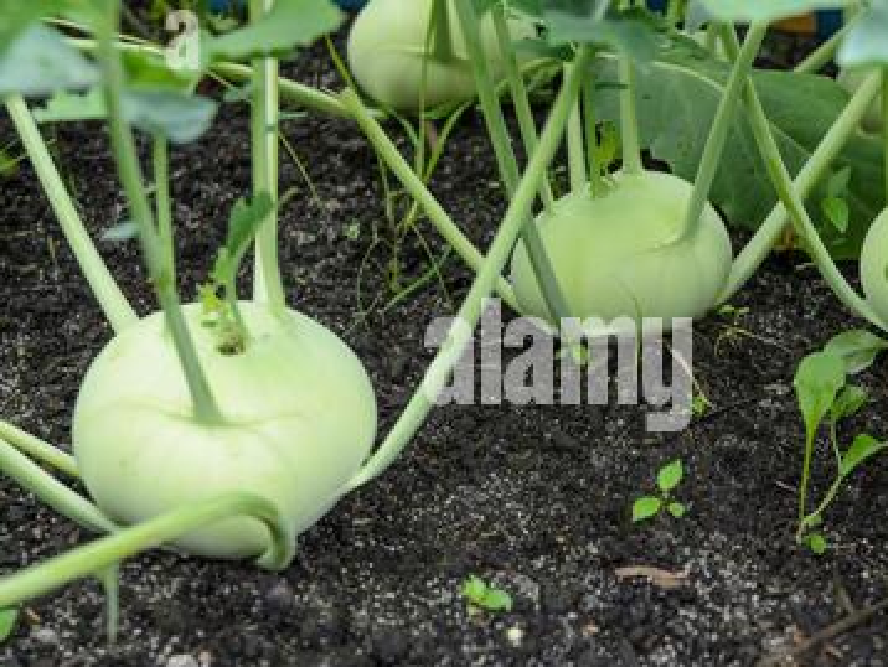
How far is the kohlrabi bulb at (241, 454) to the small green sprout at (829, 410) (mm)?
233 mm.

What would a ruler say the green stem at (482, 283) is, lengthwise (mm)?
164 mm.

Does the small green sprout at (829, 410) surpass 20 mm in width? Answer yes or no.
Yes.

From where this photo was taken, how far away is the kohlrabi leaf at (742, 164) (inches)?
43.2 in.

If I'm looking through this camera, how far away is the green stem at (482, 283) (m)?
0.933 m.

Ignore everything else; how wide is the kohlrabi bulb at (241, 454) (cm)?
9.8 cm.

